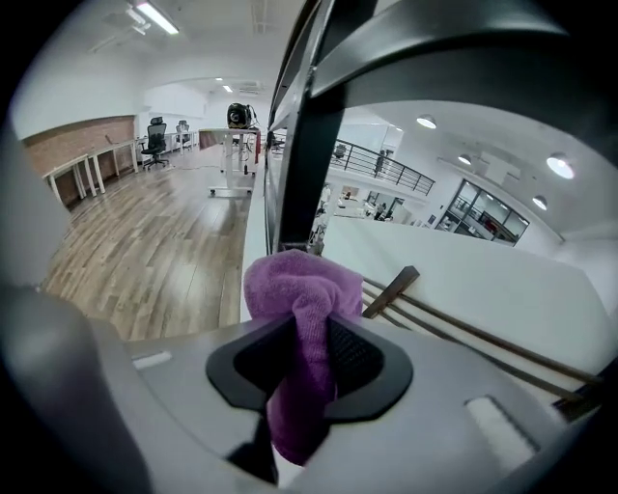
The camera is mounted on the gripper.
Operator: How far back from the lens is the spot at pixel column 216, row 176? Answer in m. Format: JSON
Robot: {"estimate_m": 2.14}
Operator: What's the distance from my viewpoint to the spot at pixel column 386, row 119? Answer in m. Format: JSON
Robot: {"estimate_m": 3.41}
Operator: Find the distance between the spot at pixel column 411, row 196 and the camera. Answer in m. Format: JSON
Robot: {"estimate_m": 5.41}
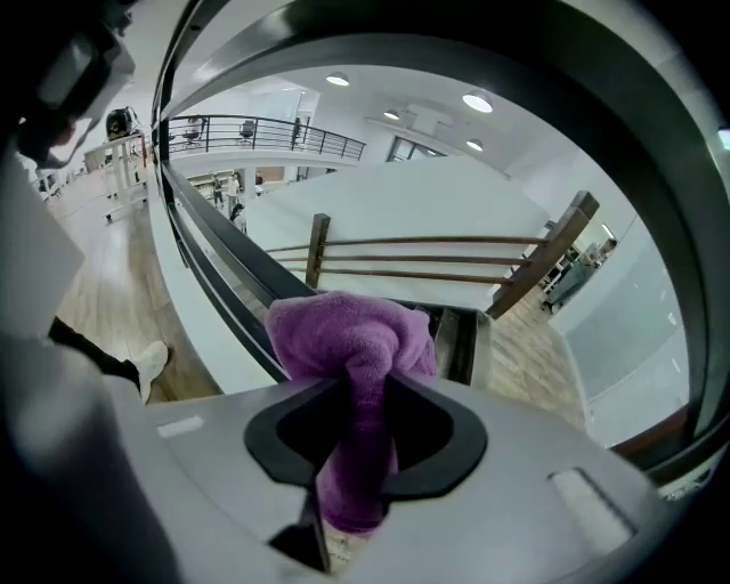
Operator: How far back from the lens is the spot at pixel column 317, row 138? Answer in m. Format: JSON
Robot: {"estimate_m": 4.54}
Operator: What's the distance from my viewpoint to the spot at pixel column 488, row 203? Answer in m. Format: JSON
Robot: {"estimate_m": 1.08}
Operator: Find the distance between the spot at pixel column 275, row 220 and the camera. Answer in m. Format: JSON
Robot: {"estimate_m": 2.43}
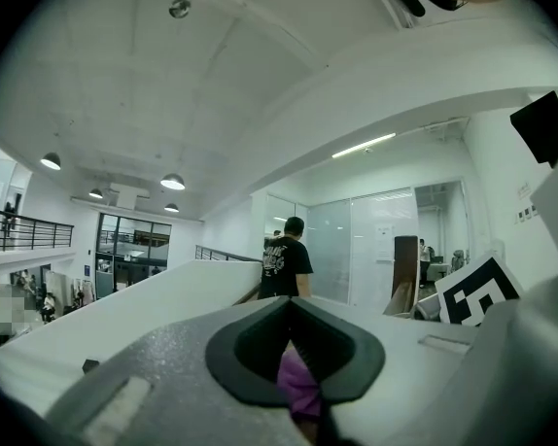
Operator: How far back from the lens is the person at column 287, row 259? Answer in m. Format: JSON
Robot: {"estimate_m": 1.12}
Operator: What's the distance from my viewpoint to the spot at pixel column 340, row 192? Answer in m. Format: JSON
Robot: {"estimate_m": 3.18}
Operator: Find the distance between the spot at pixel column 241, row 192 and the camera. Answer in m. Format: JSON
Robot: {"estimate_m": 2.73}
